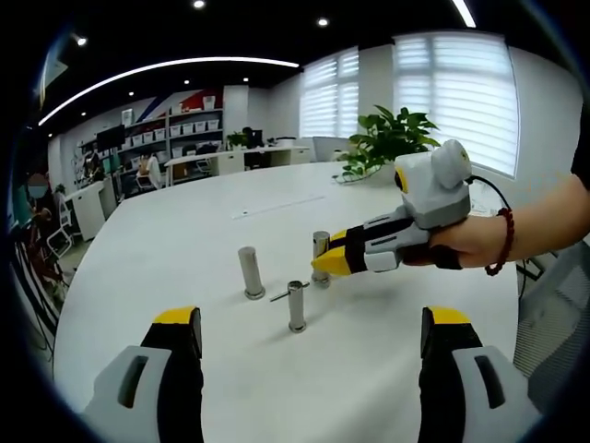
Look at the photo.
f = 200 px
In the depth comparison of the spot at pixel (157,233) and the spot at pixel (399,126), the closer one is the spot at pixel (157,233).
Weighing the spot at pixel (312,306) against the spot at pixel (209,261) for camera distance, the nearer is the spot at pixel (312,306).
Between the spot at pixel (271,322) and the spot at pixel (299,244), the one lying at greater depth is the spot at pixel (299,244).
The spot at pixel (189,204) sits 53.7 centimeters from the camera.
The direct distance between the spot at pixel (209,261) and the spot at pixel (299,244) works out to 15.8 centimeters.
The spot at pixel (189,204) and the spot at pixel (271,322) sit about 51.0 centimeters from each other.
